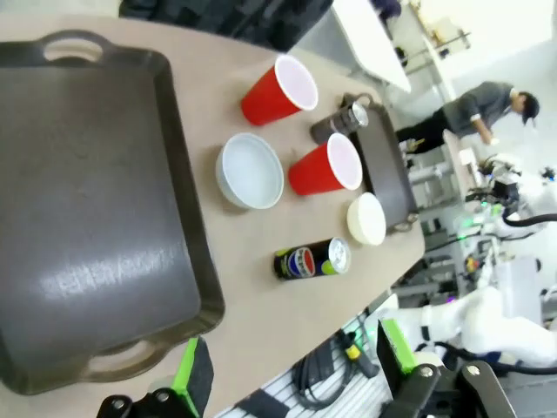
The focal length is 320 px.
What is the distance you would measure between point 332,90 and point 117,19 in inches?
23.16

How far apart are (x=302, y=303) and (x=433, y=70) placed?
501.7 centimetres

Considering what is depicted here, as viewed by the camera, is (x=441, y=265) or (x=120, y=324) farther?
(x=441, y=265)

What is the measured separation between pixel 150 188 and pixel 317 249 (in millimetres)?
245

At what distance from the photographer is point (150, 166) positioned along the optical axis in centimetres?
39.5

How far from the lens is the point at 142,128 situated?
1.293ft

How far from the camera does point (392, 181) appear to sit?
874 millimetres

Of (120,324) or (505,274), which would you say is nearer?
(120,324)

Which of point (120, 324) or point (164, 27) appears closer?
point (120, 324)

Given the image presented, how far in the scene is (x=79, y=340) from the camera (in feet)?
0.906

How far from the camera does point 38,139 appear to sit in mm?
278

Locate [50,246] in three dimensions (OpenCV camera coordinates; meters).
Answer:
(-0.234, 0.032, 0.276)

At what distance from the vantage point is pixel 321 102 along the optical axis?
742mm

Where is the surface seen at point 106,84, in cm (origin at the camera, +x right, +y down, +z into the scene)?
(-22.1, -17.6, 35.7)

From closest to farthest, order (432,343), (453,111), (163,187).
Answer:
(163,187), (432,343), (453,111)

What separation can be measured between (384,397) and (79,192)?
1109mm

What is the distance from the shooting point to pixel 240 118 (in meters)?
0.542

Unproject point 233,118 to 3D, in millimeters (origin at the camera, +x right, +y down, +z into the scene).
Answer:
(-66, -169, 530)

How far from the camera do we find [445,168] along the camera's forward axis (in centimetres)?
257.1

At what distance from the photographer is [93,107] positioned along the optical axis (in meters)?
0.339

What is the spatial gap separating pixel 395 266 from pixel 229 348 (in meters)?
0.560

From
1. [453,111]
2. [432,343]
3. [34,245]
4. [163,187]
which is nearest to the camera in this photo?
[34,245]

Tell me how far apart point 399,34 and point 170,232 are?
536.0cm
